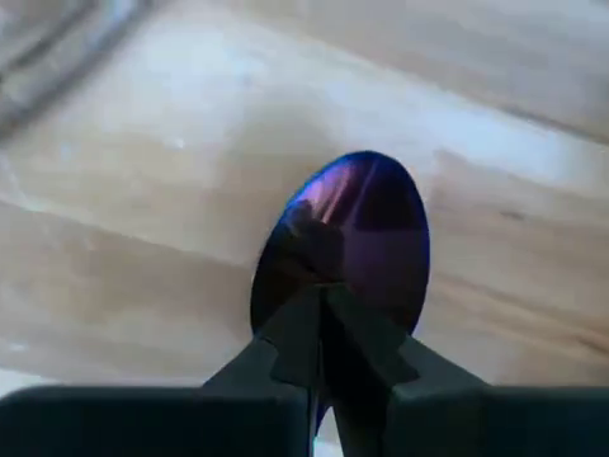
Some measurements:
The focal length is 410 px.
Prompt: Could you estimate how far point (286, 251) is from the camera? Tell me briefly.
Response: The picture puts point (286, 251) at a depth of 3.8 inches.

Prompt: What's the 3D distance point (86, 45) to point (286, 251)? Answer in a sentence.
Response: The direct distance between point (86, 45) and point (286, 251) works out to 2.4 inches.

Prompt: How far away from the viewer does point (36, 437) sit? Tell me briefly.
Response: The depth of point (36, 437) is 1.3 inches.

Prompt: Depth of point (86, 45) from the viewer? Tell me briefly.
Response: The distance from the camera to point (86, 45) is 3.3 inches.

Prompt: Given 2 inches, is point (216, 127) nearer the camera than that? Reply YES or NO.
Response: NO

Prompt: depth from camera for point (133, 46)
Answer in a sentence.
Response: Relative to the camera, point (133, 46) sits at a depth of 3.4 inches.

Prompt: How far does point (258, 201) sit from point (216, 127)? Tell me briefly.
Response: The 3D distance between point (216, 127) and point (258, 201) comes to 0.8 inches.

Prompt: Find the real distance, not the image one, between point (36, 437) and point (133, 46). Answer in a sentence.
Response: Measured point to point, point (36, 437) and point (133, 46) are 3.1 inches apart.

